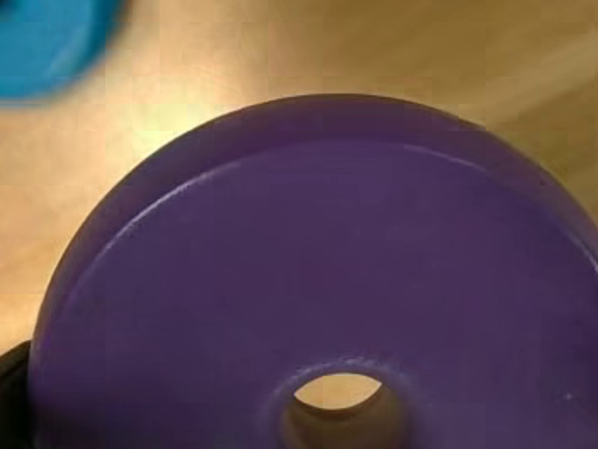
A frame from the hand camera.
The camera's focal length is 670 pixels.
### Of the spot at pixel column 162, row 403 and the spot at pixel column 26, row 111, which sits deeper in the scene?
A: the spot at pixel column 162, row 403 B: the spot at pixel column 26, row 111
B: the spot at pixel column 26, row 111

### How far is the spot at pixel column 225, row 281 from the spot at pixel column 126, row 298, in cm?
1 cm

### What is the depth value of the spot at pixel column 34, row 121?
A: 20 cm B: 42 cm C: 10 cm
A: 20 cm

